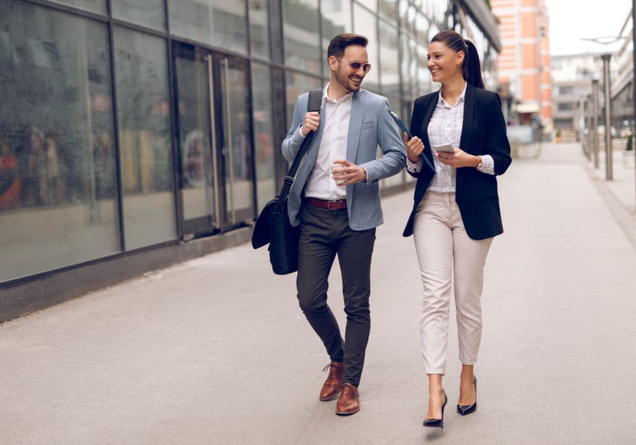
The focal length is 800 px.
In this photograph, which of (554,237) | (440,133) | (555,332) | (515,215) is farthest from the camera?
(515,215)

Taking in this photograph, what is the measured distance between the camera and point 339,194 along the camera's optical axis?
4.26 metres

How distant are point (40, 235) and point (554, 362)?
4.80 metres

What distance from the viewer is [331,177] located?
4.27 m

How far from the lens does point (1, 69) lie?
7.02 metres

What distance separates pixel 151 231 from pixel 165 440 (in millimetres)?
5909

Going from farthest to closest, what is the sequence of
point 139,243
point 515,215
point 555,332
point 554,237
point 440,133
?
point 515,215, point 554,237, point 139,243, point 555,332, point 440,133

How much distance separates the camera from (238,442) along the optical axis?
12.7ft

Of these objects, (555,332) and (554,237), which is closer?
(555,332)

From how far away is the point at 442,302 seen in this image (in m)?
4.01

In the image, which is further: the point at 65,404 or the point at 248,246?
the point at 248,246

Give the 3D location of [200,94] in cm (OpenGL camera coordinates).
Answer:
(-160, 173, -1087)

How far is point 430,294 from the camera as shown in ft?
13.2

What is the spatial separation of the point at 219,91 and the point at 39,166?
166 inches

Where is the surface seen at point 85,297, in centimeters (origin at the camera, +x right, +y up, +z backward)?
(-227, -73, -786)

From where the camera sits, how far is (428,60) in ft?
13.7

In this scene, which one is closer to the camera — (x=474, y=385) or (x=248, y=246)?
(x=474, y=385)

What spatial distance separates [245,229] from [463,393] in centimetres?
824

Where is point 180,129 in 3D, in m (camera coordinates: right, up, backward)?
(-1.77, 1.20, -10.35)

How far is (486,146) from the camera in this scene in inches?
163

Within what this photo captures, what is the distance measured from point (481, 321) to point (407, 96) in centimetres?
2140

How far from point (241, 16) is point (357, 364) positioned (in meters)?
9.04

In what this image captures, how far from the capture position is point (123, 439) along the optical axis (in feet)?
13.1
